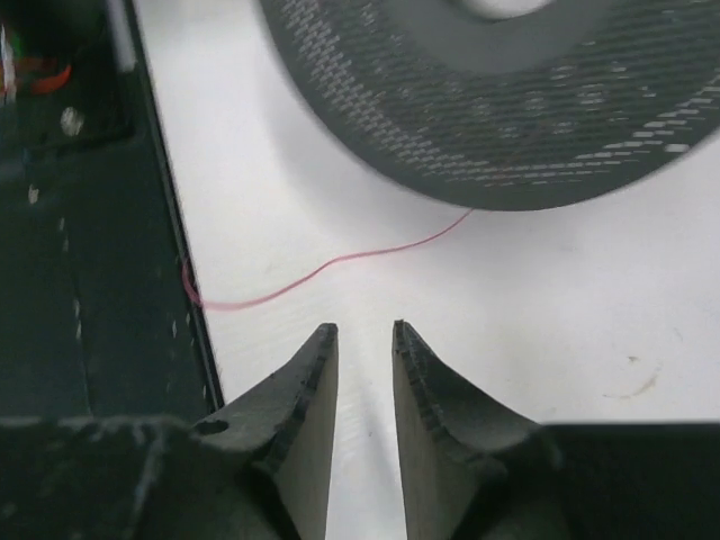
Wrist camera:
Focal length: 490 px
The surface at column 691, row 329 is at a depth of 11.6 inches.
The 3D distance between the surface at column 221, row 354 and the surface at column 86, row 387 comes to 2.9 inches.
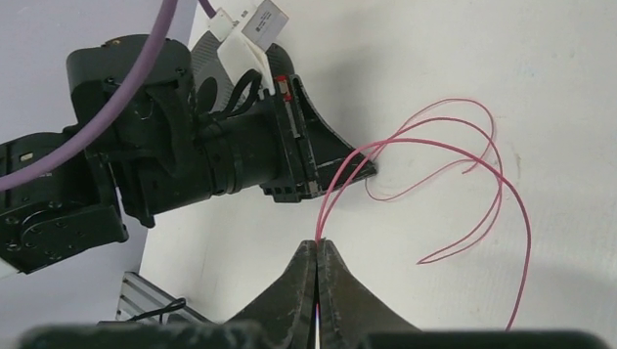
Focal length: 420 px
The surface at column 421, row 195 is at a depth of 14.2 inches.
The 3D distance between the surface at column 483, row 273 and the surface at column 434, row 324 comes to 2.3 inches.
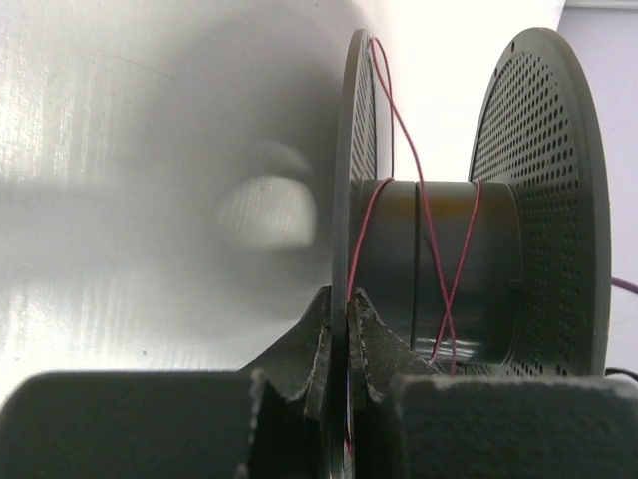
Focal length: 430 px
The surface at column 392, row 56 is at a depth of 10.3 inches.
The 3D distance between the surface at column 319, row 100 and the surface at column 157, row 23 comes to 3.7 inches.
